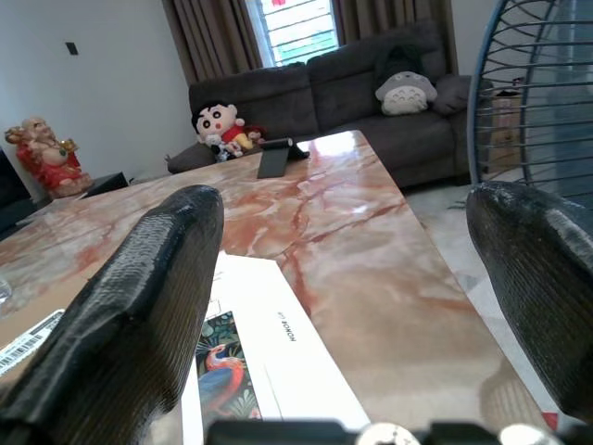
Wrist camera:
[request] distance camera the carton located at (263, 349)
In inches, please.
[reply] 10.6
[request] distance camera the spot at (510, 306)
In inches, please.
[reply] 3.3
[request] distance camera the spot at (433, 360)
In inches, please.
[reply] 9.9
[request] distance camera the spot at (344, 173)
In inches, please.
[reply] 25.3
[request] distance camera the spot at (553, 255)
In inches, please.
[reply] 2.6
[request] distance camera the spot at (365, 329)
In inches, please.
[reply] 11.6
